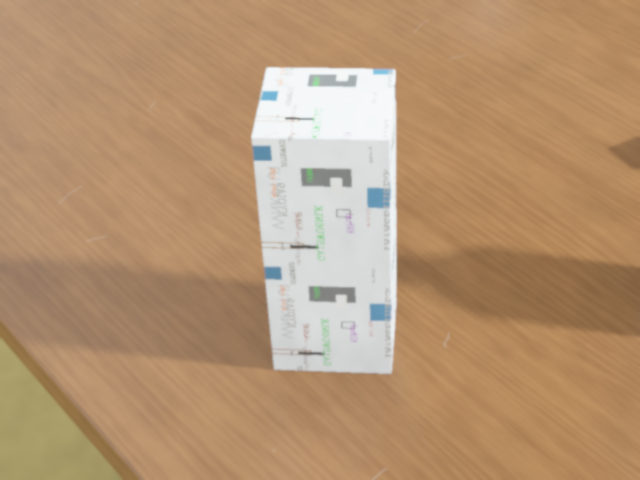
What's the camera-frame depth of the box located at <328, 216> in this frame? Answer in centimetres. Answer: Roughly 73.9 cm
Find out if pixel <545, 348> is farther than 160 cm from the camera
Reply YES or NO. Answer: NO
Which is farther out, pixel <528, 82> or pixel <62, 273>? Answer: Pixel <528, 82>
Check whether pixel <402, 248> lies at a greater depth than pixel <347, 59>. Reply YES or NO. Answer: NO
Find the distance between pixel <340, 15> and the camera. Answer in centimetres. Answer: Roughly 116.0 cm
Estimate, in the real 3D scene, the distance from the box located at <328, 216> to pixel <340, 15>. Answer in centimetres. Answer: Roughly 46.3 cm
